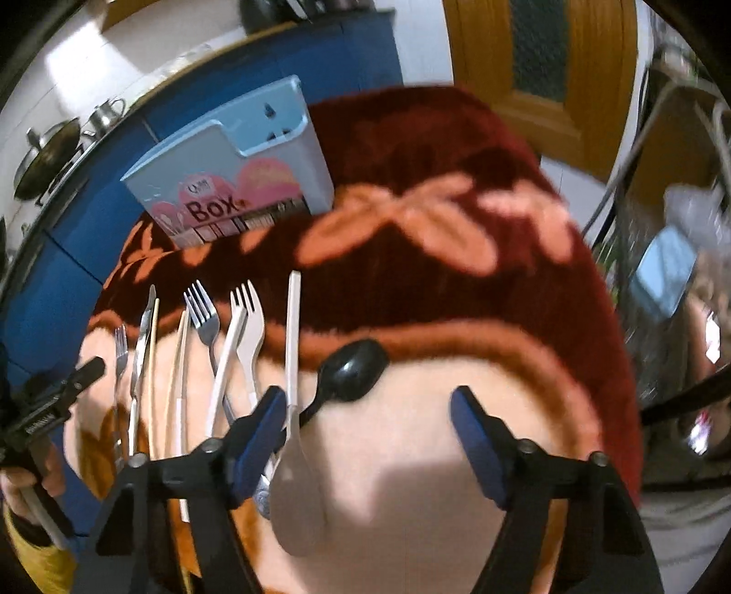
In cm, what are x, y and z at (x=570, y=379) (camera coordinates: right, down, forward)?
(10.5, 3.2, 11.4)

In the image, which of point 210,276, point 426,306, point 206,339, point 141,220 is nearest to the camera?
point 426,306

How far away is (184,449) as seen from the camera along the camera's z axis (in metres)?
0.143

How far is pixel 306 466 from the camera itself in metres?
0.124

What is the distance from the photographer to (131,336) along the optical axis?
210 millimetres

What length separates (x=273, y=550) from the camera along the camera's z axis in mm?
105

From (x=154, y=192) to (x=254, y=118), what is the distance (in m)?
0.116

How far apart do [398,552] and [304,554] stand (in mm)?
46

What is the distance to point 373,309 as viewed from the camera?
0.524ft

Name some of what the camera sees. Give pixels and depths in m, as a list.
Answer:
- pink cloth (411, 457): 0.117 m
- black spoon (351, 369): 0.135 m
- white spoon (295, 457): 0.125 m

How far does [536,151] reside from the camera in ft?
3.364

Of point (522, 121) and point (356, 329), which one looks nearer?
point (356, 329)

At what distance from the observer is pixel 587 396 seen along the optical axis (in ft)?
0.351

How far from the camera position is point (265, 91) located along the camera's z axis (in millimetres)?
168

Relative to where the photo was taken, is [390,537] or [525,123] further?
[525,123]

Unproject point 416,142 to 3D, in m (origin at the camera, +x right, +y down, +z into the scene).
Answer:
(0.051, -0.177, 0.242)

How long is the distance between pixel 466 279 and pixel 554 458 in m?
0.112

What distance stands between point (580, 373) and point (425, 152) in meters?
0.229
